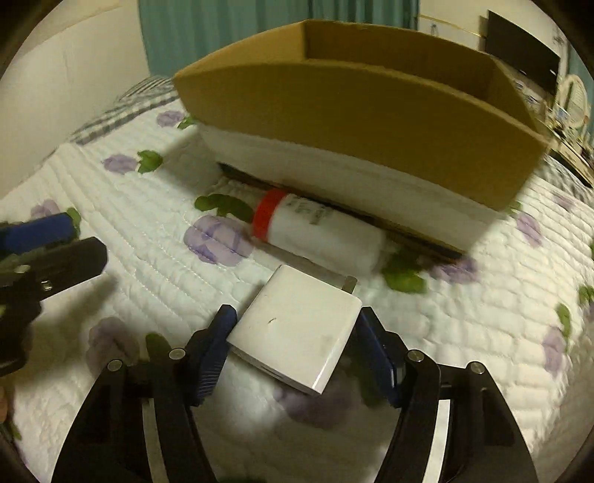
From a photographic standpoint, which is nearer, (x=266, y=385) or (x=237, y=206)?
(x=266, y=385)

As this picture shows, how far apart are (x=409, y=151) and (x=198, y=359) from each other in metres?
0.116

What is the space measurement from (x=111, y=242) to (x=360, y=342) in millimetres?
177

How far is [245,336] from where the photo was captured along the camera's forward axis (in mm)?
94

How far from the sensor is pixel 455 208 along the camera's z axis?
0.090 meters

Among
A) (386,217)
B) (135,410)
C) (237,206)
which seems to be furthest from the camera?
(237,206)

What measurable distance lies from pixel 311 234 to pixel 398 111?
0.258ft

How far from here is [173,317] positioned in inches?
4.77

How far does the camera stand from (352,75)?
6.6cm

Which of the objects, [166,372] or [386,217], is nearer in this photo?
[166,372]

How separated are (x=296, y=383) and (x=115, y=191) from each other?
0.658 feet

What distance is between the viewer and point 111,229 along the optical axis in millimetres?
132

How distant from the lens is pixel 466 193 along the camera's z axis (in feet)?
0.258

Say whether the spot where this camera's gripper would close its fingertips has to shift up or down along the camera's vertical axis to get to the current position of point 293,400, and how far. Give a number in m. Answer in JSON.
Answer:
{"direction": "down", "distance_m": 0.040}

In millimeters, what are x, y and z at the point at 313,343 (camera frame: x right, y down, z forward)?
(7, 40, 91)

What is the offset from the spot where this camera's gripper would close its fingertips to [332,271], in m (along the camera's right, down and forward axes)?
(0.021, -0.023, 0.008)

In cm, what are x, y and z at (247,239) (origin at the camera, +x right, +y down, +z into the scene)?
(-3.4, -0.6, 15.4)

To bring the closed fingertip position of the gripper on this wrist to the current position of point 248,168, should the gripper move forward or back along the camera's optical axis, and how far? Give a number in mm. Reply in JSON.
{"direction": "forward", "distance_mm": 25}

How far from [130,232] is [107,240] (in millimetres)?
21

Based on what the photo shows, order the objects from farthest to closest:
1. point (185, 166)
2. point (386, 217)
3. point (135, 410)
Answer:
point (185, 166) → point (386, 217) → point (135, 410)

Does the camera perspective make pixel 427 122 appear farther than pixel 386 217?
No

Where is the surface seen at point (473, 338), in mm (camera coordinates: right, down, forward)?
(99, 50, 92)

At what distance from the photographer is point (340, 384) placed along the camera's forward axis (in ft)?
0.329

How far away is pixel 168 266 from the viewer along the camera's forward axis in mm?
137

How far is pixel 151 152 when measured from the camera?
192mm

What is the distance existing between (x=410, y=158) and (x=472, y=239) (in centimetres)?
6.0

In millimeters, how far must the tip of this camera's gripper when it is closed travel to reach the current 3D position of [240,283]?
39
